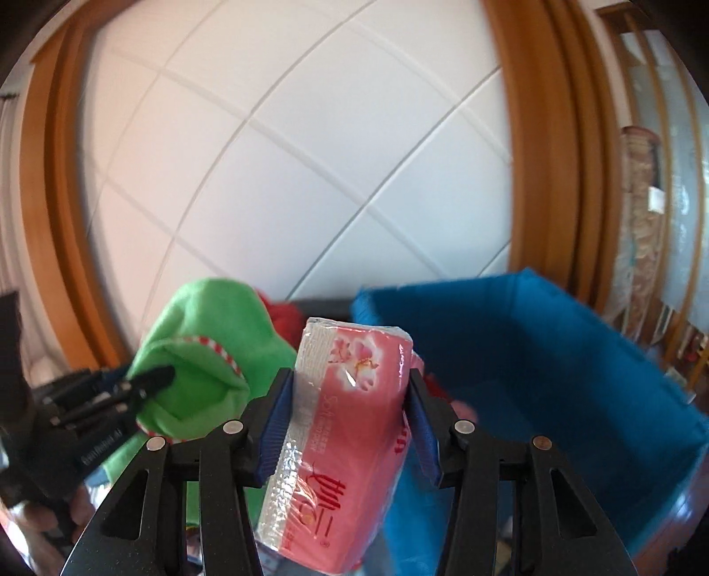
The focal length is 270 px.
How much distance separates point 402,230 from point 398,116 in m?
0.31

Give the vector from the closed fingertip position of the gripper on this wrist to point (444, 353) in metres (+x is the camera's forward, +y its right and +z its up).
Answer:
(0.411, 0.192, -0.078)

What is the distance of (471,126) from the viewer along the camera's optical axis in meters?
0.60

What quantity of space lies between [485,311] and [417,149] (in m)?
0.43

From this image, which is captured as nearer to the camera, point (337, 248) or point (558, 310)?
point (558, 310)

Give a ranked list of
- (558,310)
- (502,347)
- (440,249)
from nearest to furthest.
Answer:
(558,310), (502,347), (440,249)

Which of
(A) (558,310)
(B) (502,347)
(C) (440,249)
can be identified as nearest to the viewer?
(A) (558,310)

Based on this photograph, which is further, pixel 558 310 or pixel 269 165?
pixel 269 165

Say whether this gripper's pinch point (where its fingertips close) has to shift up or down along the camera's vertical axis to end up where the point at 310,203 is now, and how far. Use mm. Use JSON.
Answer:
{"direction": "up", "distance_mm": 265}

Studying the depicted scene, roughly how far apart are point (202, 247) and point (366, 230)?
42.0 centimetres

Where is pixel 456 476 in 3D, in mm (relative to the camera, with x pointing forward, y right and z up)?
(61, 29, -50)

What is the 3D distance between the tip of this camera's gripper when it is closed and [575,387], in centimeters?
44.1

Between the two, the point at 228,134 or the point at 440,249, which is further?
the point at 440,249

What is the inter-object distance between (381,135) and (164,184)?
1.816 ft

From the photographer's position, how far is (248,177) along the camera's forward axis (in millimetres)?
567

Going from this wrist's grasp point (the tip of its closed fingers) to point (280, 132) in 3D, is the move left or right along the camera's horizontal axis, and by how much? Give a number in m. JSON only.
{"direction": "left", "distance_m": 0.167}

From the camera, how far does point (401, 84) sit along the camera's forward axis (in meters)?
0.54

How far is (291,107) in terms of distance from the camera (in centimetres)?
51.9

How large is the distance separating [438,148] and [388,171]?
0.16 m

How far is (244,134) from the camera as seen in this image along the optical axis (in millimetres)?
522

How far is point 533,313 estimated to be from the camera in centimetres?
43.7

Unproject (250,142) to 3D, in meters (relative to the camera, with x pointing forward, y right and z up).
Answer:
(0.534, -0.236, 0.364)

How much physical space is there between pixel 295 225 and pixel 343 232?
12.1cm

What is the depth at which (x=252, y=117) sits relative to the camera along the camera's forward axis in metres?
0.51

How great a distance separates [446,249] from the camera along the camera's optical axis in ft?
2.45

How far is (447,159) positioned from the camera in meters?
0.63

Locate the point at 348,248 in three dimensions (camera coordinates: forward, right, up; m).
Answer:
(0.689, -0.008, 0.128)
